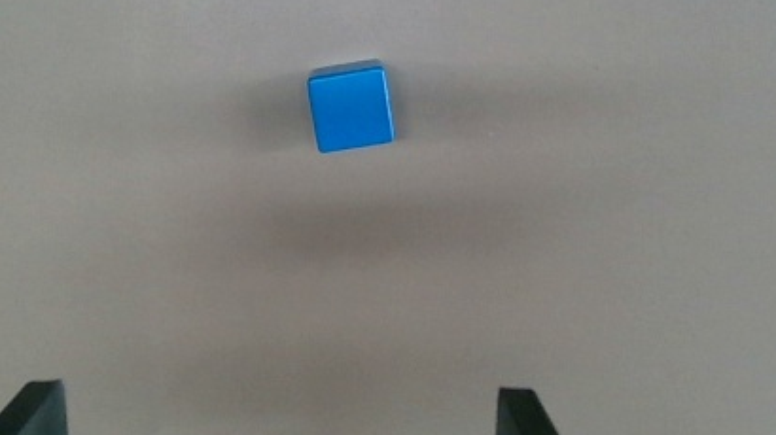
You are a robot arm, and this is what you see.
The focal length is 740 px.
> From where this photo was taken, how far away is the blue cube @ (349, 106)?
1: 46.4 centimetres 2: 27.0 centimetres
1
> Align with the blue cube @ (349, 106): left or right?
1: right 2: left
1
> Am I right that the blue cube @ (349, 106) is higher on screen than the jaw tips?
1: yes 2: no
1
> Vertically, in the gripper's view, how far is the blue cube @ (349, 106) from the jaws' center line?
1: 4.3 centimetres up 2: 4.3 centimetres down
1
